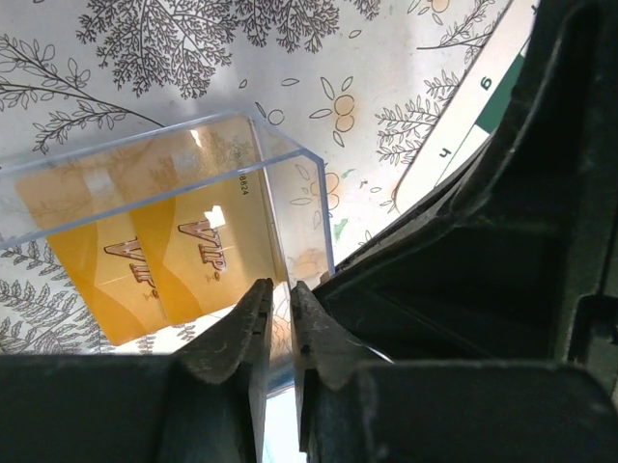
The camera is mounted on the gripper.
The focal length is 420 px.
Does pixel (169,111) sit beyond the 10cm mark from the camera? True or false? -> True
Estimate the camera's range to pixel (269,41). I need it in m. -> The depth is 0.157m.
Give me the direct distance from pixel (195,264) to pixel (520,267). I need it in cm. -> They're about 12.9cm apart.
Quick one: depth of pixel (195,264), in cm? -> Pixel (195,264) sits about 17.8cm away.
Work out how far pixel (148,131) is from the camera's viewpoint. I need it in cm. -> Depth: 15.4cm.
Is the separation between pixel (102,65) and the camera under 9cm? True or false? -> False
